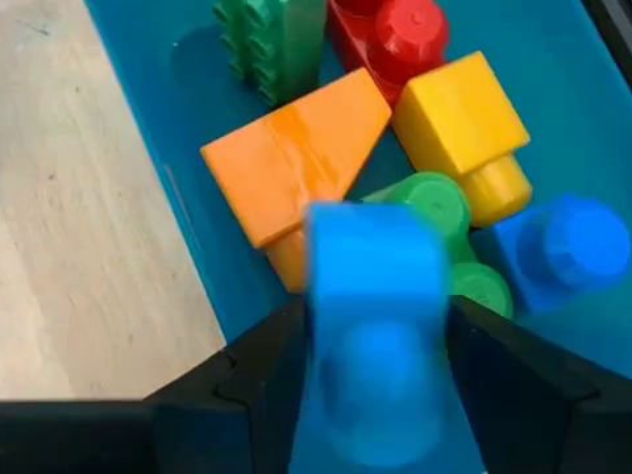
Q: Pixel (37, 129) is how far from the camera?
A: 17.0 cm, roughly.
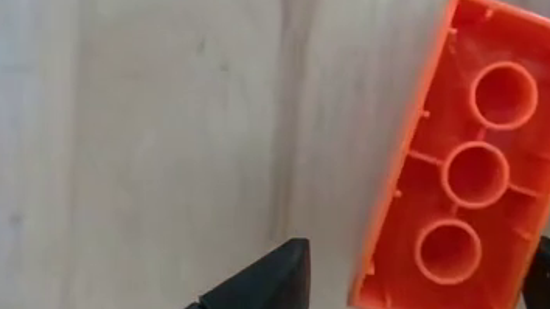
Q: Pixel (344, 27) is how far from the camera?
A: 11.4 cm, roughly.
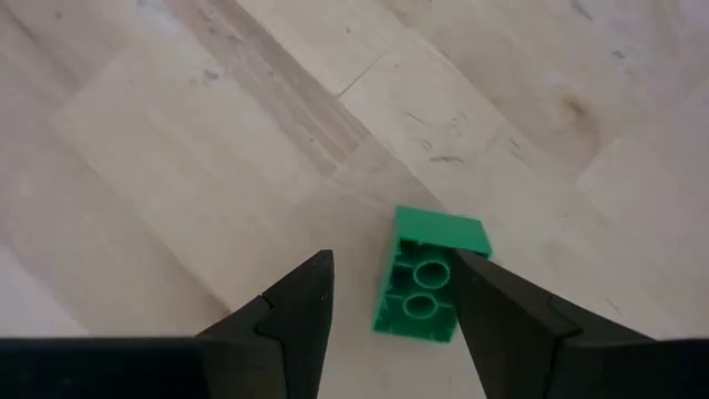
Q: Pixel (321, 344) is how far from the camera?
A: 8.7 cm, roughly.
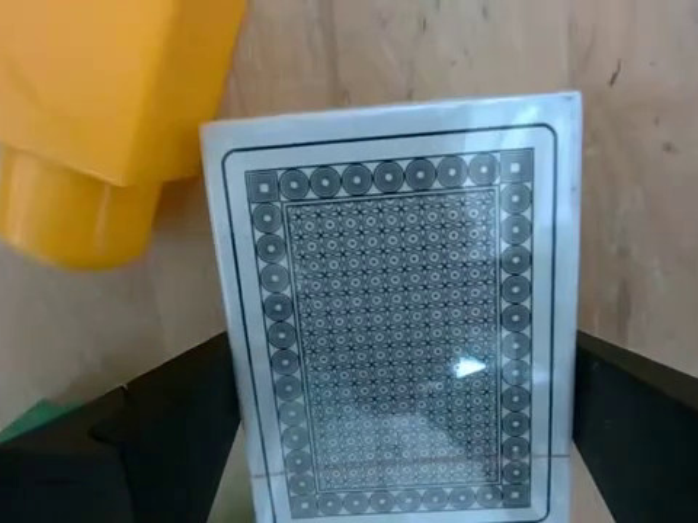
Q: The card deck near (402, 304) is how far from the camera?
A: 8.7 cm, roughly.
